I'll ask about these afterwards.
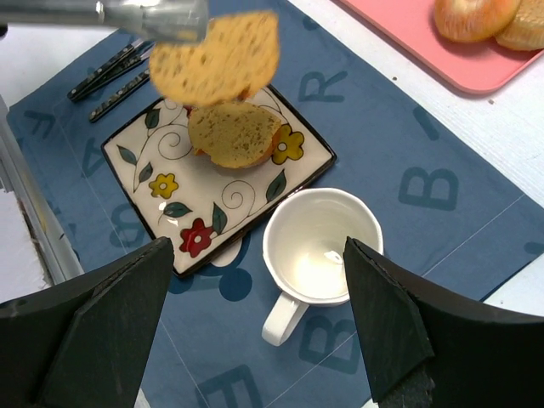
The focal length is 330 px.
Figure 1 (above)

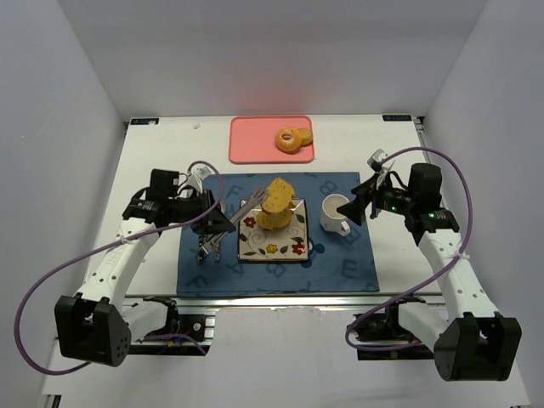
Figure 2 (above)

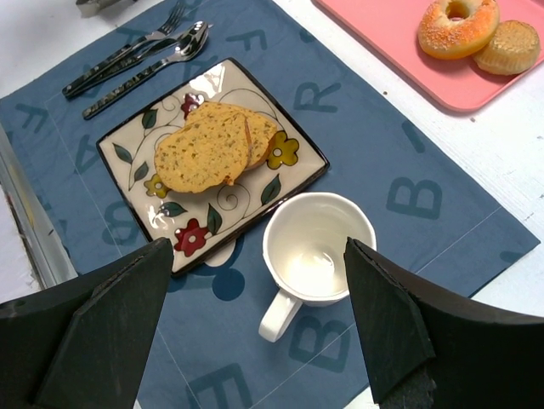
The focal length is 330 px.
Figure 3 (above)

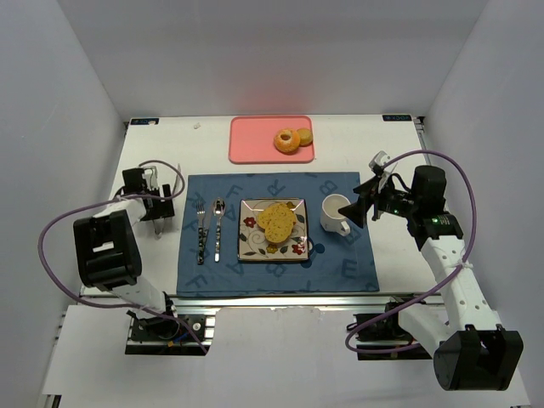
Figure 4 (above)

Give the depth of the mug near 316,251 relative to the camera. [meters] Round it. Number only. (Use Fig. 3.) 0.31
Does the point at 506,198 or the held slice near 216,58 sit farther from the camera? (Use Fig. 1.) point at 506,198
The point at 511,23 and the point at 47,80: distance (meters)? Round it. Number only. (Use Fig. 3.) 0.62
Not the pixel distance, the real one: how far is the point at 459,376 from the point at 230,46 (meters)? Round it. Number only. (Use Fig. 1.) 0.28
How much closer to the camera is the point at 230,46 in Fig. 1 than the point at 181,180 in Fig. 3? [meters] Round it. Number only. 0.08
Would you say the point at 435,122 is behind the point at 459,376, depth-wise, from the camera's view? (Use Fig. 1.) yes
